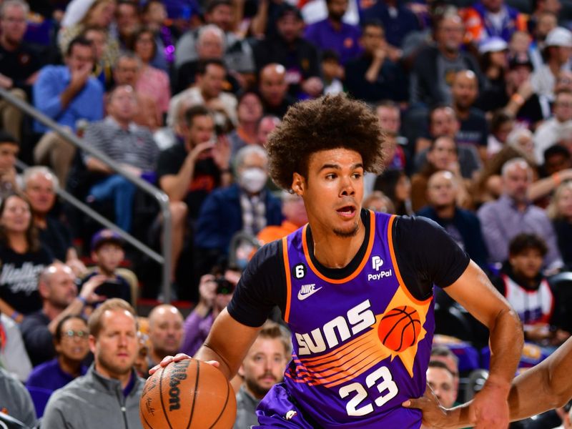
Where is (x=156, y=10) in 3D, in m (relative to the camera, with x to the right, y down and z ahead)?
(-1.46, -2.30, 22.97)

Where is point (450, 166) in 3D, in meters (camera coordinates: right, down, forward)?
(1.59, -0.47, 19.71)

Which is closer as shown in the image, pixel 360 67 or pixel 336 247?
pixel 336 247

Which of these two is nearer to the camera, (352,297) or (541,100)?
(352,297)

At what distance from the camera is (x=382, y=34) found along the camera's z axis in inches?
992

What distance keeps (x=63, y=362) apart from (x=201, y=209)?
3.95m

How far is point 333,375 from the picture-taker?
7512 millimetres

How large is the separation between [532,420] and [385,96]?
11981mm

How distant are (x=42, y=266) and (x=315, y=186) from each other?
8.19 meters

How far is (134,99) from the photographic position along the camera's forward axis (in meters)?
18.9

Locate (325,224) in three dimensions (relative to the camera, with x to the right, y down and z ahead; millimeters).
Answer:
(146, 38, 7509)

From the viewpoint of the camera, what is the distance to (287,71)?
76.1 feet

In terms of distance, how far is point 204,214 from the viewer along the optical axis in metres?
16.9

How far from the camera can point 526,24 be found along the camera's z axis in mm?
30294

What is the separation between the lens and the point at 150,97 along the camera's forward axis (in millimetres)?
20241

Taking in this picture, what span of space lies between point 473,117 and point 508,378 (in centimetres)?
1570

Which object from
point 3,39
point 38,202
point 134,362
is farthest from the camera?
point 3,39

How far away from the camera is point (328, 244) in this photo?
7.58 metres

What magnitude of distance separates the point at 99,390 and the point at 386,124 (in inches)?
391

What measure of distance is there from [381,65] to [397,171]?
6.37m

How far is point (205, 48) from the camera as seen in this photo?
21658 millimetres

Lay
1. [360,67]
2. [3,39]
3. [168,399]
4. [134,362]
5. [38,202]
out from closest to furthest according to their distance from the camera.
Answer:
1. [168,399]
2. [134,362]
3. [38,202]
4. [3,39]
5. [360,67]

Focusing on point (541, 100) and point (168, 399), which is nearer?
point (168, 399)
